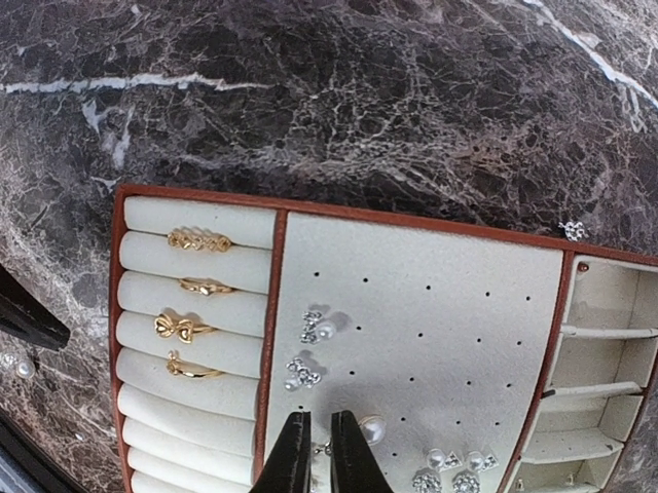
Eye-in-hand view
Alignment to the small silvery earring near (319, 329), two components please: lateral and vertical. Roughly is fine.
Slide 0 inches to the left and 1 inch up.

right shift needed to reach the round pearl stud near (373, 425)? (yes/no)
Yes.

